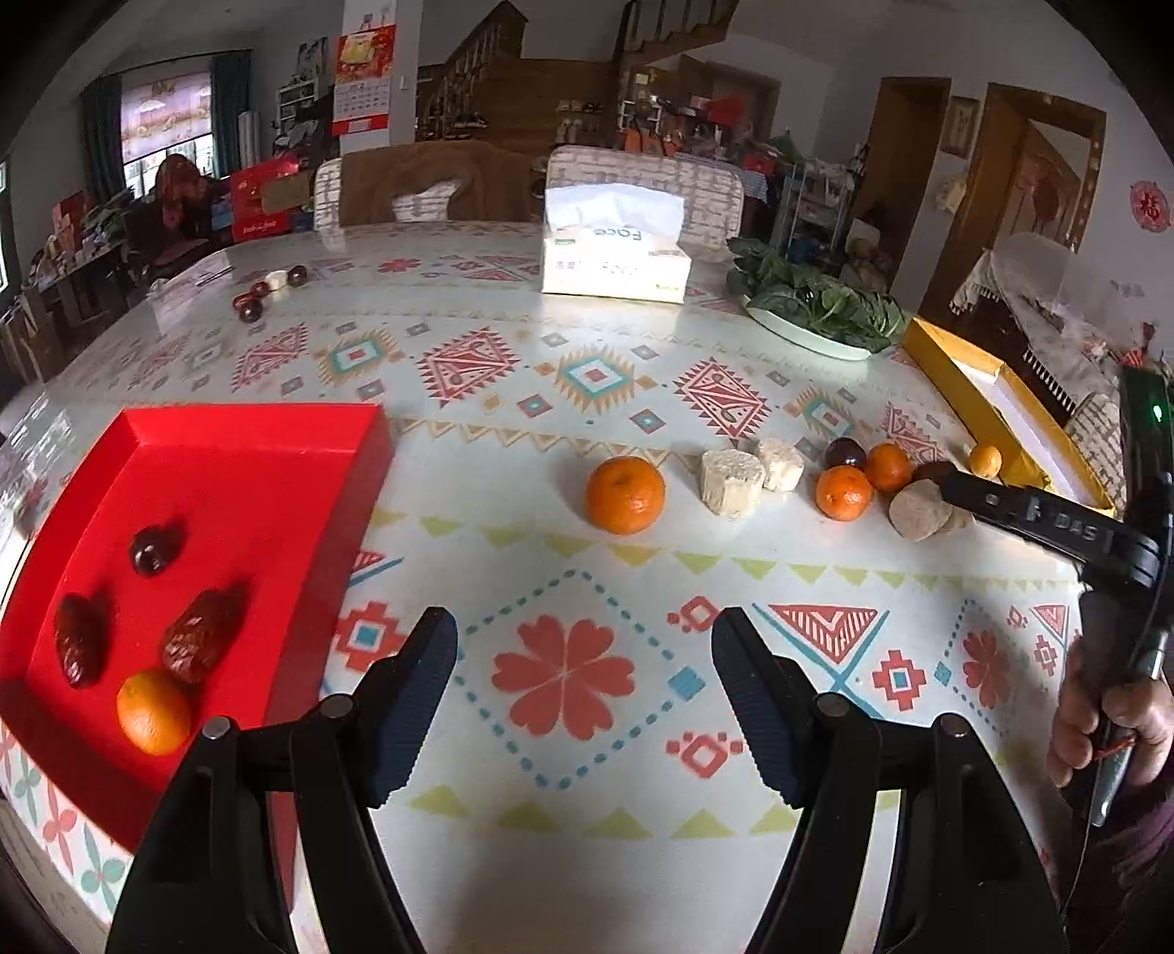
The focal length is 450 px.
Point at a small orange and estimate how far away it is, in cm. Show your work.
Pixel: (625, 488)
Opposite edges: (585, 495), (665, 495)
Span in pixels = 665 - 585 = 80 px
Actual span ~ 3.5 cm
Depth = focal length * actual span / span in pixels = 450 * 3.5 / 80 = 19.7 cm
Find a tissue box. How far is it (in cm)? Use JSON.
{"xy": [613, 263], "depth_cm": 37.5}
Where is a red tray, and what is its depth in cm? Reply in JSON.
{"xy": [271, 488], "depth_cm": 20.5}
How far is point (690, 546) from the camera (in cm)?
21.5
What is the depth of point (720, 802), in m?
0.13
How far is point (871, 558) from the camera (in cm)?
22.1
